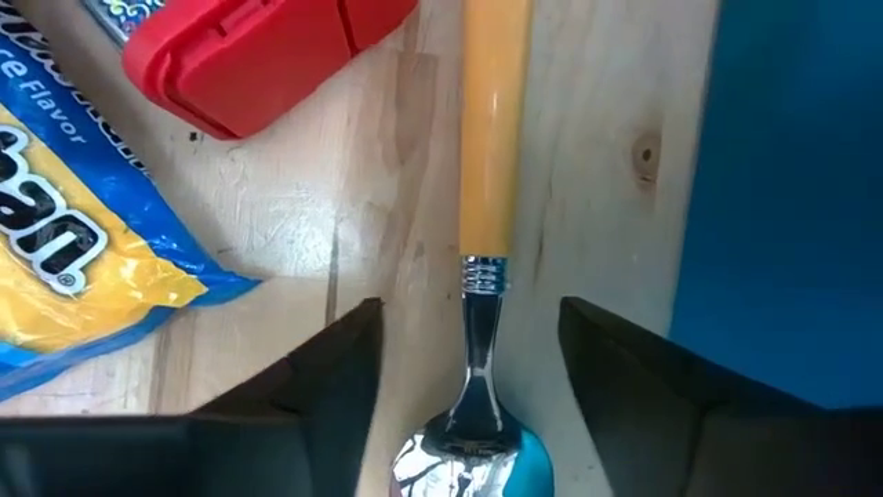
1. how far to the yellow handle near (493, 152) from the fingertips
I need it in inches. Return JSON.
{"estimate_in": 1.6}
